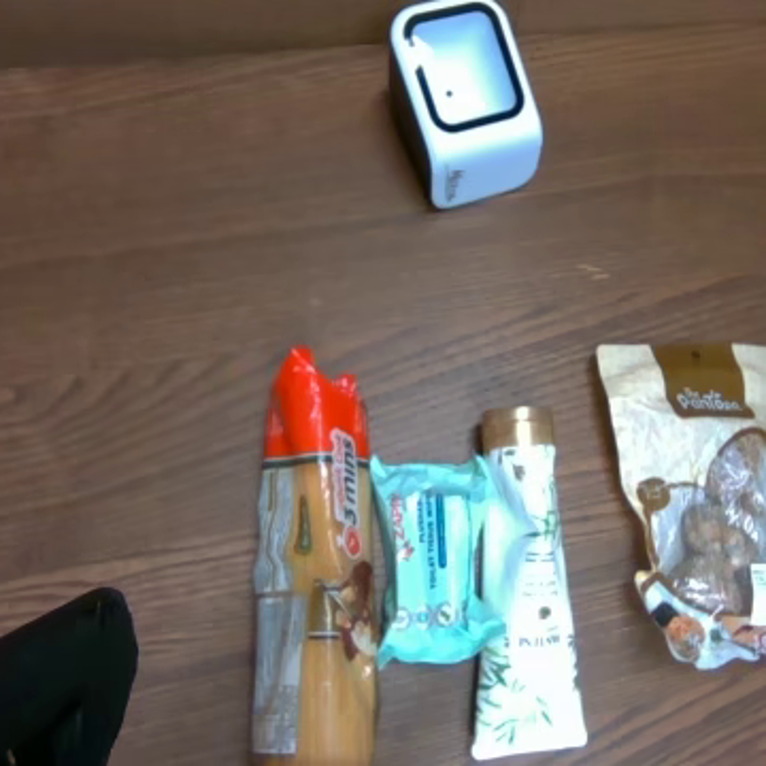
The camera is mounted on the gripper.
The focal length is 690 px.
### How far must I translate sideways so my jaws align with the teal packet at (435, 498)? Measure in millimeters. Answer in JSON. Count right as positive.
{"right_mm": -33}

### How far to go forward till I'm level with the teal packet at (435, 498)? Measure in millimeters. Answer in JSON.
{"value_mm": 290}

